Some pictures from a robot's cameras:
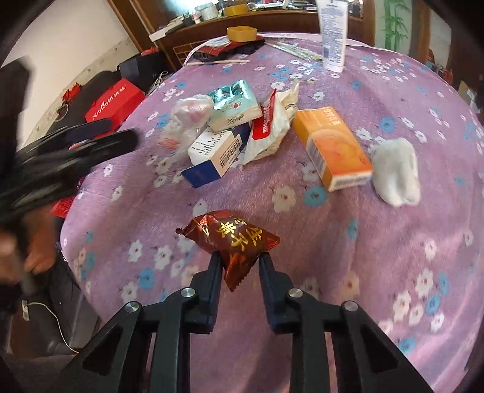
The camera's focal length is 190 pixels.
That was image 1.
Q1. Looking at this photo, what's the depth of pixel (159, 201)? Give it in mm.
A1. ~212 mm.

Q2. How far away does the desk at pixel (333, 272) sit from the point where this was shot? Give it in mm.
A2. ~134 mm.

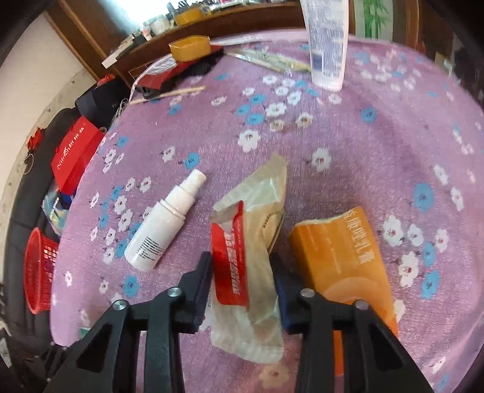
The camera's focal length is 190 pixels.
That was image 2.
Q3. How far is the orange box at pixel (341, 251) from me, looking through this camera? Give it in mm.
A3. ~96 mm.

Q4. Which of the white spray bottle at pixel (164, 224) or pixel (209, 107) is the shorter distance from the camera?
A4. The white spray bottle at pixel (164, 224).

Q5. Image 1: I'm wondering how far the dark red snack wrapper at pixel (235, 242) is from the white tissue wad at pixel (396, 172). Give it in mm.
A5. ~148 mm.

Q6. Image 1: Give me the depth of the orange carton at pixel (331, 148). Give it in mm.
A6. ~152 mm.

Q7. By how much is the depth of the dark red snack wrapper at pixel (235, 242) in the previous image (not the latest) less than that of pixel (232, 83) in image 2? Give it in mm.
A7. 129 mm.

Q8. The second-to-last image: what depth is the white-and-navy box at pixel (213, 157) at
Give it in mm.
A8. ~174 mm.

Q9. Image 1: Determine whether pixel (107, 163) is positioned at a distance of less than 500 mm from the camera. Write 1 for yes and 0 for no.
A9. 1

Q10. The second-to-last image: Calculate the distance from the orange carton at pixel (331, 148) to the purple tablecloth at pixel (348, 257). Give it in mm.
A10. ~99 mm.

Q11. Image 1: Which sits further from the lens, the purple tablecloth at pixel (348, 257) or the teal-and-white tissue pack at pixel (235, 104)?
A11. The teal-and-white tissue pack.

